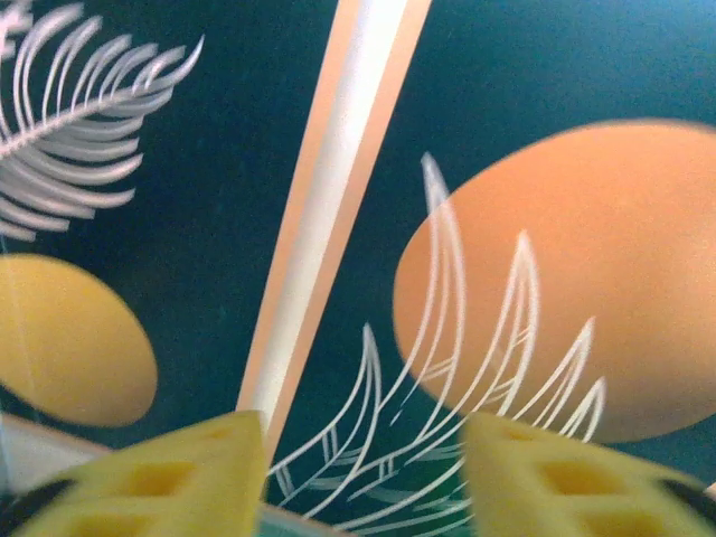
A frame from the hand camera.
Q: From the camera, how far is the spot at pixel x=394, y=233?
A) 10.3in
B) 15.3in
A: A) 10.3in
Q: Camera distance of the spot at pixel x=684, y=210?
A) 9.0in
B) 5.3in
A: A) 9.0in
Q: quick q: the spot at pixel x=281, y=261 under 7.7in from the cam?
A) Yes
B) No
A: B) No
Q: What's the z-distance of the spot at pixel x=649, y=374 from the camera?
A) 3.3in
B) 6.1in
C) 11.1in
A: C) 11.1in
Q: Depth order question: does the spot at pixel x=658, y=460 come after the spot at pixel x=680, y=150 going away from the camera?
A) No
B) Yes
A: B) Yes
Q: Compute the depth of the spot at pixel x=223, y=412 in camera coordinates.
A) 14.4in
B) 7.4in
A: A) 14.4in
